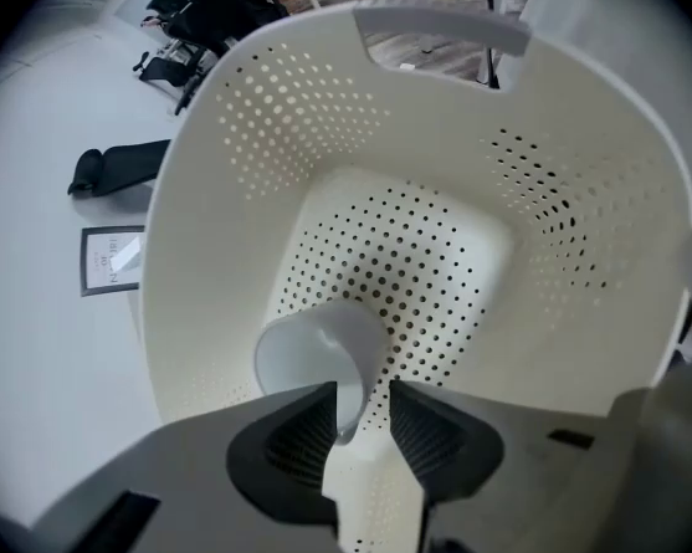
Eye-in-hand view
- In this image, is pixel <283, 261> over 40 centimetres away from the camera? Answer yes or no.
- no
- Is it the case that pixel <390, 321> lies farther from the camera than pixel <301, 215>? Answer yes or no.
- no
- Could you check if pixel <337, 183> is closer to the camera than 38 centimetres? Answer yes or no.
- yes
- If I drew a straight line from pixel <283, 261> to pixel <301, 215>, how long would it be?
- ~6.6 centimetres
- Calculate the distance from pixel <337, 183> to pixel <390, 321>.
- ~18.4 centimetres
